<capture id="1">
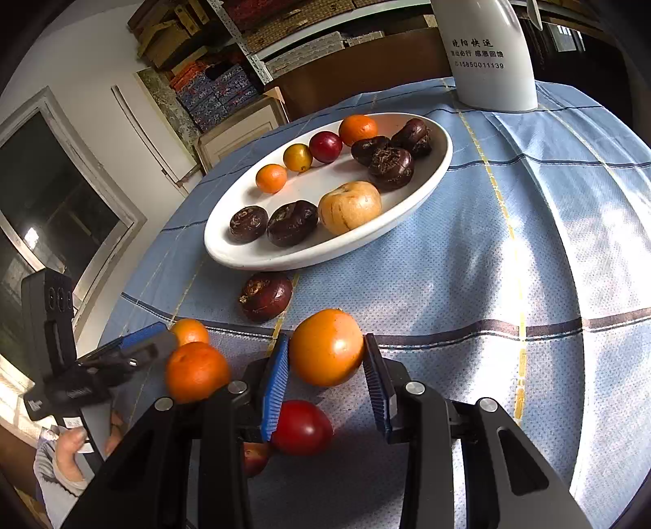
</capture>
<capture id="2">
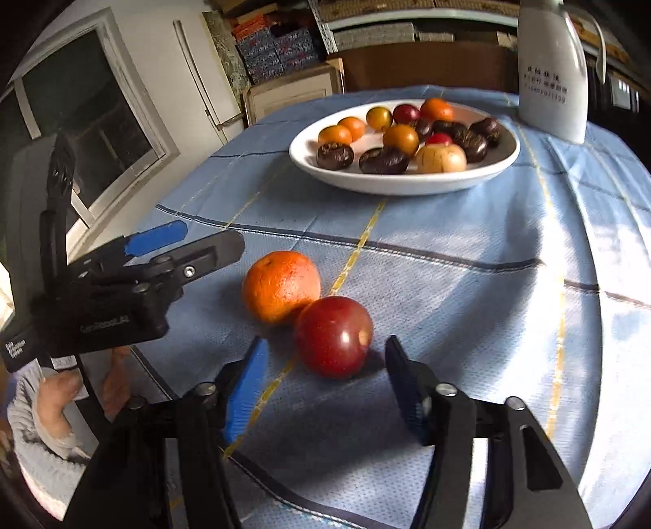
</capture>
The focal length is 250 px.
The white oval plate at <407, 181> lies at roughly 156 mm from the camera.
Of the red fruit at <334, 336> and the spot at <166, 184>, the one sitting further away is the spot at <166, 184>.
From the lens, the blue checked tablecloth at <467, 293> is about 132 mm away.
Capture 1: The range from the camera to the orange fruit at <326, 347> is 103 mm.
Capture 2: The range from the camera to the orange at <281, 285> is 131 mm.
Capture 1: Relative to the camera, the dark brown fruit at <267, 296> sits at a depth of 163 mm.
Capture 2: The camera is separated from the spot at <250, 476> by 96 mm.
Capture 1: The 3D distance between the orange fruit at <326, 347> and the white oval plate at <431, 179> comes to 115 mm.
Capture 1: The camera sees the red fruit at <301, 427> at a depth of 95 mm.
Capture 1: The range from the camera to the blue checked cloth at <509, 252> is 122 mm.
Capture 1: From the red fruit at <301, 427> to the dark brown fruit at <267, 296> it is 91 mm.
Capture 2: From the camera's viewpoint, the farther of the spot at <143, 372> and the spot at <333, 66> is the spot at <333, 66>.
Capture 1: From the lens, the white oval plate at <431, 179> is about 136 mm away.
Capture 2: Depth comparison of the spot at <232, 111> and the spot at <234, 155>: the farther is the spot at <232, 111>.
